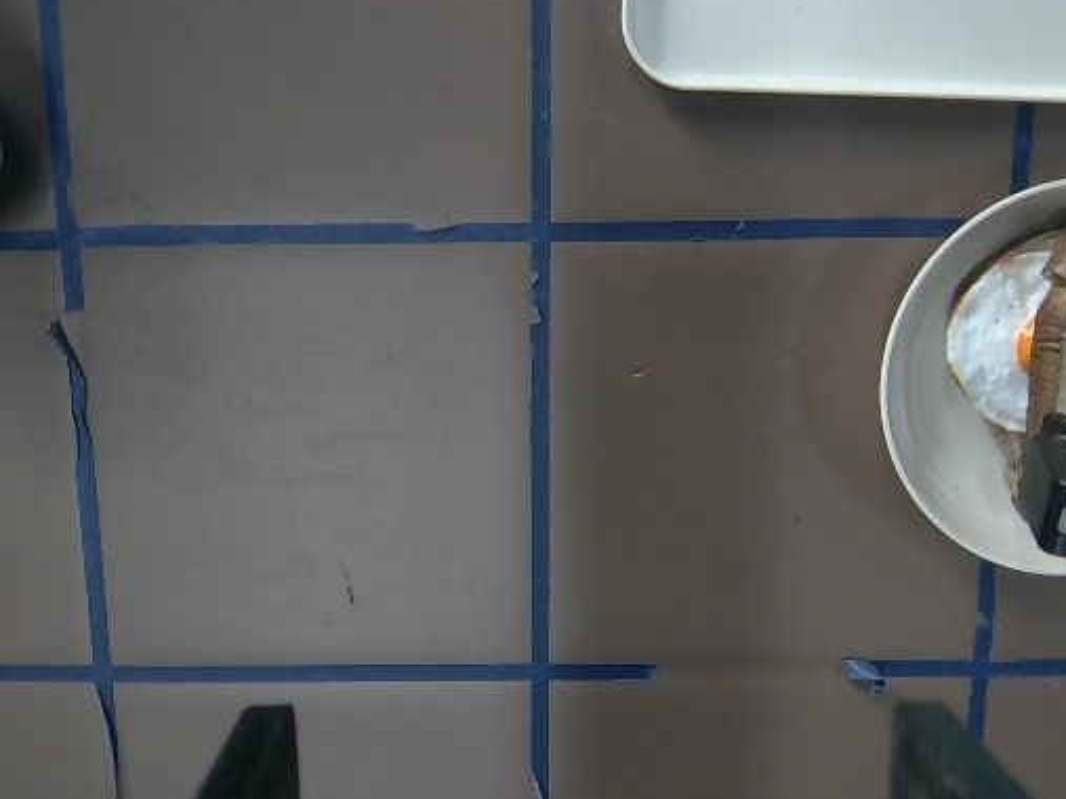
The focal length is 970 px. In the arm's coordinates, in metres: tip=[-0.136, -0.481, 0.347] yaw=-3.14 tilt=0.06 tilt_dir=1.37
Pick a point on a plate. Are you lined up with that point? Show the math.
Plate: pixel (926, 442)
Going straight down, the gripper lands at: (542, 382)
Gap right in the image ≈ 0.198 m
Gap up in the image ≈ -0.031 m
Image right, in the arm's axes = (cos(yaw), sin(yaw)) = (cos(-3.14), sin(-3.14)) = (-1.000, -0.002)
Image up, in the arm's axes = (-sin(yaw), cos(yaw)) = (0.002, -1.000)
Move = gap right · image right + gap up · image up = 0.198 · (-1.000, -0.002) + (-0.031) · (0.002, -1.000) = (-0.198, 0.031) m
New position = tip + move = (-0.136, -0.481) + (-0.198, 0.031) = (-0.334, -0.450) m
Distance to move = √((-0.198)² + 0.031²) = 0.200 m
Lined up (within 0.02 m)? 0.200 ≥ 0.02, so no
